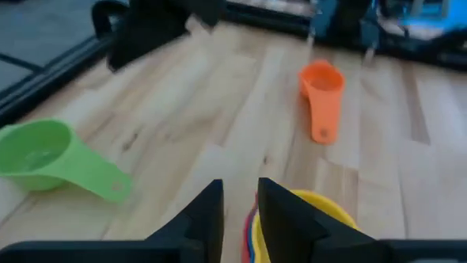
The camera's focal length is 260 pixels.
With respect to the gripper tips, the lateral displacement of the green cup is 20.0 cm to the left.
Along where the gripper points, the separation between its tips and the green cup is 15.7 cm.
